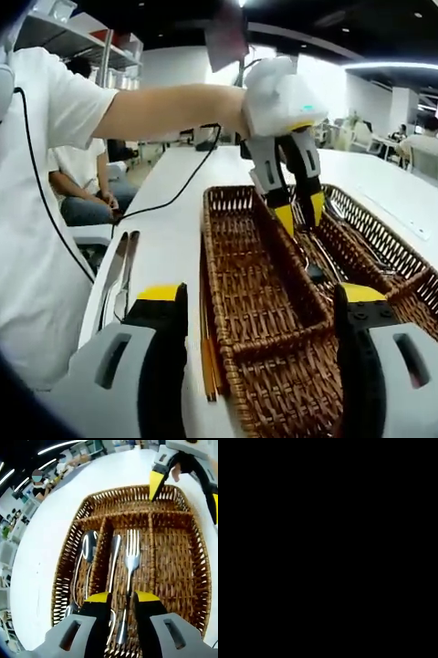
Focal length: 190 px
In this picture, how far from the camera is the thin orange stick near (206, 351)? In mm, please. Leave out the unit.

143

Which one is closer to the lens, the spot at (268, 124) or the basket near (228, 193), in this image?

spot at (268, 124)

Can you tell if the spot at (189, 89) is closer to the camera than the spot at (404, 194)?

yes

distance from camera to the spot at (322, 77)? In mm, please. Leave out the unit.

3029

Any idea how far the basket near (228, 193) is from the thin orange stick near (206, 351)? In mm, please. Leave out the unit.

244

